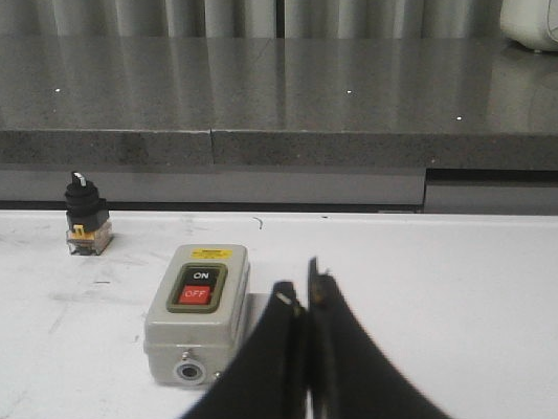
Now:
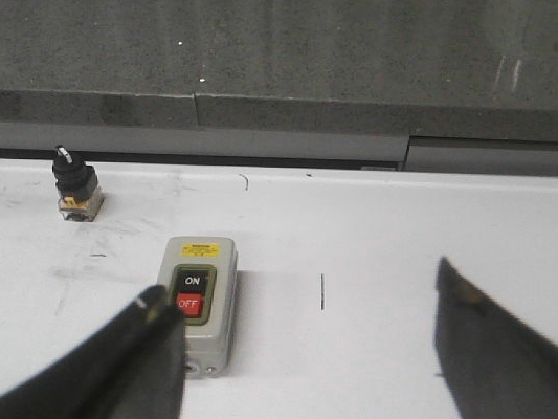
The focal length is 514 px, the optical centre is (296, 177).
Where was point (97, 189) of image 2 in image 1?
[107, 224]
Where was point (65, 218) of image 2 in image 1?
[72, 252]
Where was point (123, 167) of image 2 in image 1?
[135, 213]
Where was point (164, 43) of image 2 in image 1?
[184, 102]
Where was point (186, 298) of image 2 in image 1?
[194, 289]
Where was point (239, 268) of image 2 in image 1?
[251, 288]
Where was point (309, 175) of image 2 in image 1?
[325, 217]
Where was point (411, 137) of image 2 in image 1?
[428, 172]
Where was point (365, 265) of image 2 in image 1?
[389, 288]
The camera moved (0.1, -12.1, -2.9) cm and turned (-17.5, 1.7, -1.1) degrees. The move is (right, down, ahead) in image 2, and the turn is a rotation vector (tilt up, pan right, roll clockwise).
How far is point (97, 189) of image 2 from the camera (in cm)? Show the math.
Match in image 1: (107, 224)
Lens distortion: small
Corrected for the turn = (107, 224) rotated by (17.5, -1.7, 1.1) degrees = (86, 61)
Disparity in y = 61 − 189 = -128 px
Pixels from centre = 61 − 177 = -116 px
Depth = (focal length × move down − pixels from centre × move ahead) ÷ disparity = (514 × (-12.1) − (-116) × (-2.9)) ÷ (-128) = (-6219.4 − 336.4) ÷ (-128) = -6555.8 ÷ (-128) = 51.2 cm
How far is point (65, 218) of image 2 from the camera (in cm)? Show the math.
Match in image 1: (72, 252)
Lens distortion: small
Corrected for the turn = (72, 252) rotated by (17.5, -1.7, 1.1) degrees = (53, 89)
Disparity in y = 89 − 218 = -129 px
Pixels from centre = 89 − 177 = -88 px
Depth = (focal length × move down − pixels from centre × move ahead) ÷ disparity = (514 × (-12.1) − (-88) × (-2.9)) ÷ (-129) = (-6219.4 − 255.2) ÷ (-129) = -6474.6 ÷ (-129) = 50.2 cm
